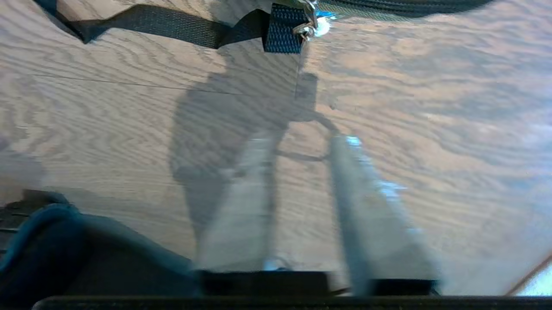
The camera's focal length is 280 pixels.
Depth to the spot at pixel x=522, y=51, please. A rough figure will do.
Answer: ~27 cm.
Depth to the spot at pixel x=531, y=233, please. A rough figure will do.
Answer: ~43 cm.
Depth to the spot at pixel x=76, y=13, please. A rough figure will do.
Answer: ~27 cm.
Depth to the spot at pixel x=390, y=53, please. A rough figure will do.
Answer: ~28 cm.
